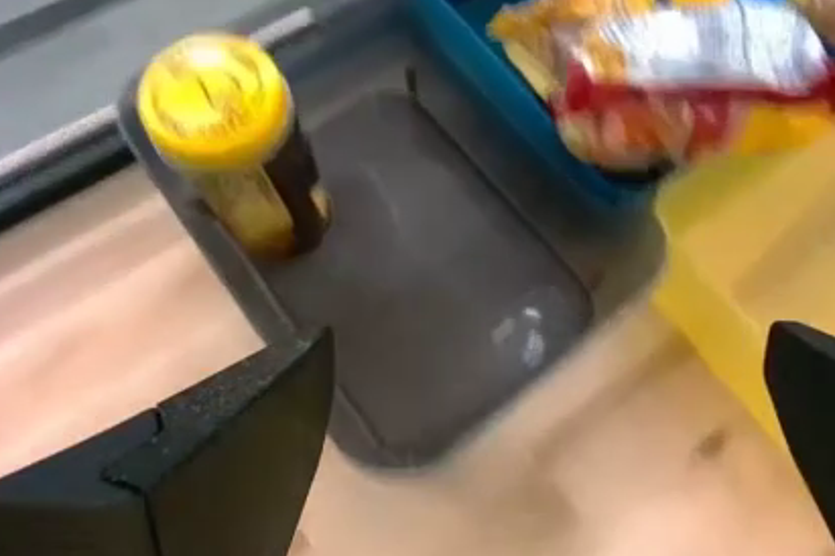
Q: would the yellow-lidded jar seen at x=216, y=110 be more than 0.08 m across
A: nope
